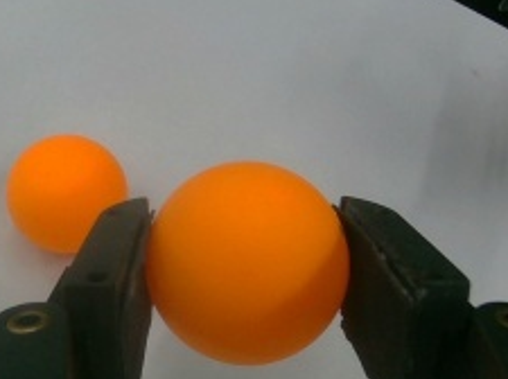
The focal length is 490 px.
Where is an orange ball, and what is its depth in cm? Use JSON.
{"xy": [247, 253], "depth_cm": 7.4}
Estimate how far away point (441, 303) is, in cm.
6.2
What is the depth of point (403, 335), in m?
0.06
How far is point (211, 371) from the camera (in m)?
0.16
